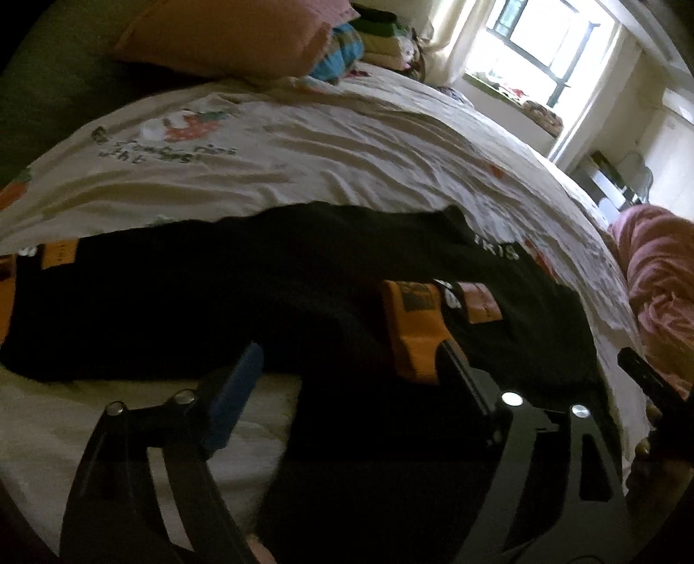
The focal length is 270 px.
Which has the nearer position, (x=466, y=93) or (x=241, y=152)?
(x=241, y=152)

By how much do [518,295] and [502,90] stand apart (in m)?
2.923

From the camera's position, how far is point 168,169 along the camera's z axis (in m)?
0.231

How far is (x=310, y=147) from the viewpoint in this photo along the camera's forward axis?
0.329m

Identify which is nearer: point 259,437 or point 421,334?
point 259,437

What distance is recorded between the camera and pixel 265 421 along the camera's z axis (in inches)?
5.15

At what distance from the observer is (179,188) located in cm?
21.7

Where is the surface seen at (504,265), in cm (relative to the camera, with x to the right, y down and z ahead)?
(19.8, -1.5, 29.4)

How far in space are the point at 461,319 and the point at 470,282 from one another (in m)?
0.054

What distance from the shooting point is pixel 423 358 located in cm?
16.7

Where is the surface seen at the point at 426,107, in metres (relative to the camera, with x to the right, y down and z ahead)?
(0.287, -0.612, 0.796)

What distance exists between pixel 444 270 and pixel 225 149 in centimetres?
29.1

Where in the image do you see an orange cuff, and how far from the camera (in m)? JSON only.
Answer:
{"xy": [417, 334], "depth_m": 0.188}

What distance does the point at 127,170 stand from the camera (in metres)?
0.213

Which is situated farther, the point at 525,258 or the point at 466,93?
the point at 466,93

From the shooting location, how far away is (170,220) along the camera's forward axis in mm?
196

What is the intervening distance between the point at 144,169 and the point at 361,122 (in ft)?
1.223

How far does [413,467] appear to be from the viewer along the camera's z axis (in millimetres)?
122
